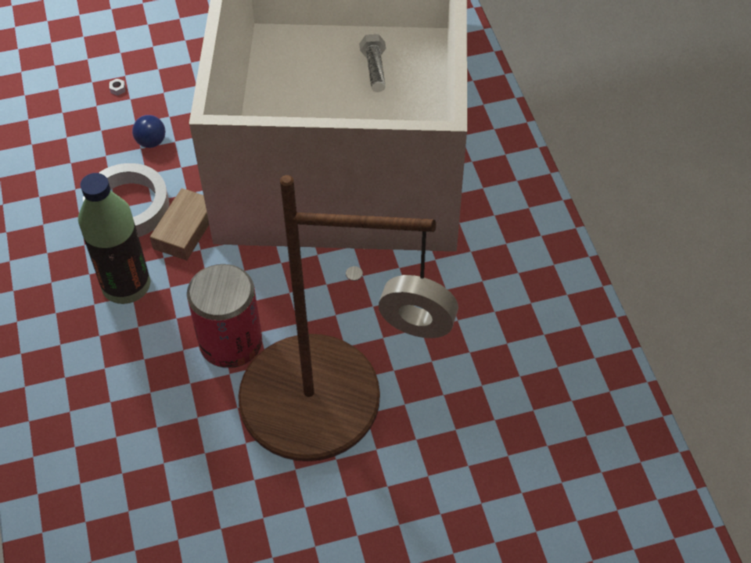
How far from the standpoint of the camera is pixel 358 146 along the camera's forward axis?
1.30 meters

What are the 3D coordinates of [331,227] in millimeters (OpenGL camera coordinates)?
(-53, 64, -1424)

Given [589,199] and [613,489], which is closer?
[613,489]

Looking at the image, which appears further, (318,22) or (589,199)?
(589,199)

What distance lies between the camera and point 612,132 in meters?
2.56

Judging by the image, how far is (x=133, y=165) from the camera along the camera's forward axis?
4.931 ft

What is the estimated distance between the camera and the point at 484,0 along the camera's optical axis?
9.170 ft

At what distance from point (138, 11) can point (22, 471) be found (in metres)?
0.72

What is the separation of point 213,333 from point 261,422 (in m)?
0.11

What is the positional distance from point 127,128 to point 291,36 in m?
0.27

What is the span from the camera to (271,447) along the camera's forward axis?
129.0 cm

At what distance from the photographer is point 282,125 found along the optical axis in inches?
50.33

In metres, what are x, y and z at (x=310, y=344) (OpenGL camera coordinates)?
(-0.074, -0.072, -1.362)

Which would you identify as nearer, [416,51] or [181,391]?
[181,391]

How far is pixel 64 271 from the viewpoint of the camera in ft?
4.72

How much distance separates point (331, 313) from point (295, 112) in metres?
0.32

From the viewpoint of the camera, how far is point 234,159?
1.33 meters
